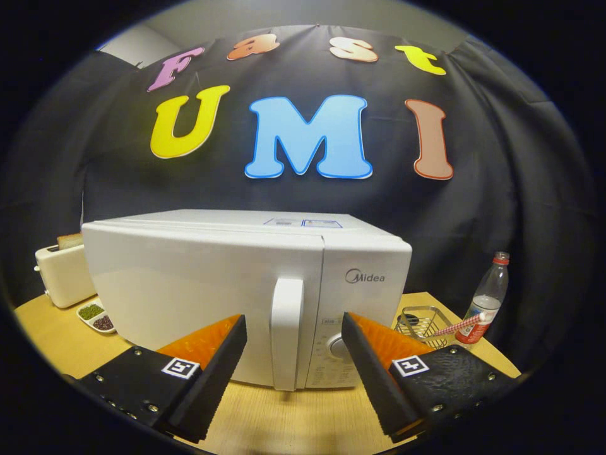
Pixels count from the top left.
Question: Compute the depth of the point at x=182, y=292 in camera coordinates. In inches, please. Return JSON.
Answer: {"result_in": 5.9}

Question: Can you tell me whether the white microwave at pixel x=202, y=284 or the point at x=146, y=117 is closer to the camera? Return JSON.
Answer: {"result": "white microwave at pixel x=202, y=284"}

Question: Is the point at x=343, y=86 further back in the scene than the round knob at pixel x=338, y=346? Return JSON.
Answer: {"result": true}

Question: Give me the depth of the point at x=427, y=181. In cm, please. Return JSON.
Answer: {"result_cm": 47.1}

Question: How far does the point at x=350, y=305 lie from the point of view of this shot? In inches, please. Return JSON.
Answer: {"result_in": 5.7}

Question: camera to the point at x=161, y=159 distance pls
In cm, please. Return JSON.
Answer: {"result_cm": 53.8}

